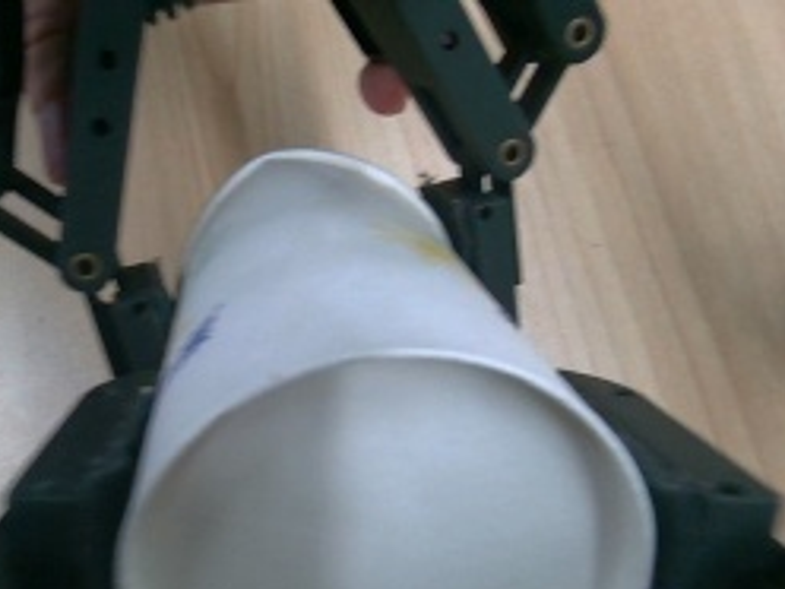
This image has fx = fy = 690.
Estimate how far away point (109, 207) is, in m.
0.114
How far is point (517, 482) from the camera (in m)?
0.069
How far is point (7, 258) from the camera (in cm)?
22.5
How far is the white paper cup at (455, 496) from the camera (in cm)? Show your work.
Physical span ≈ 5.3 cm
Opposite edges: (152, 423), (650, 544)
Apparent span = √((650 − 152)² + (544 − 423)²) = 512 px
Distance = focal length × physical span ÷ apparent span = 690 × 5.3 ÷ 512 = 7.1 cm
